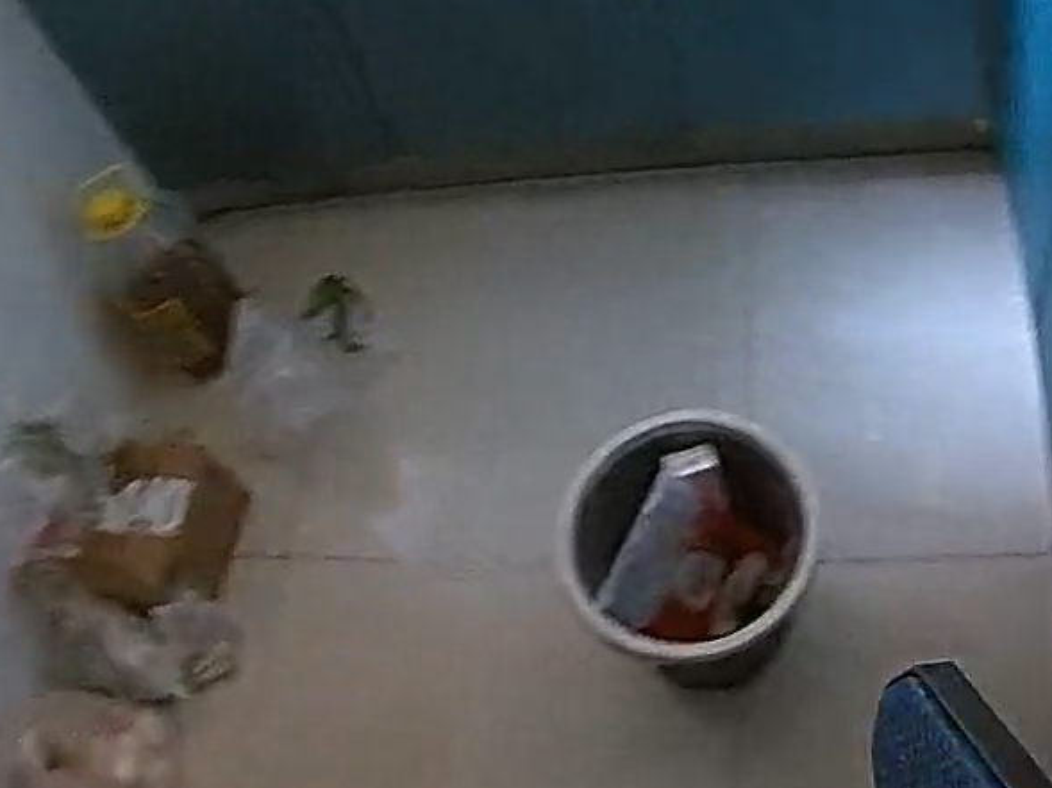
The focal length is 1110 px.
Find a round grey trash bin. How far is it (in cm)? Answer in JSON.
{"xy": [763, 485], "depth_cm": 102.5}
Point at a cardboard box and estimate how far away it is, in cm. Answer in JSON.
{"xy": [168, 526], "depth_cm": 128.6}
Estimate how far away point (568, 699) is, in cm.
115.6
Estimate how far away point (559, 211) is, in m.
1.533
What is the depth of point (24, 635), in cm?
127.5
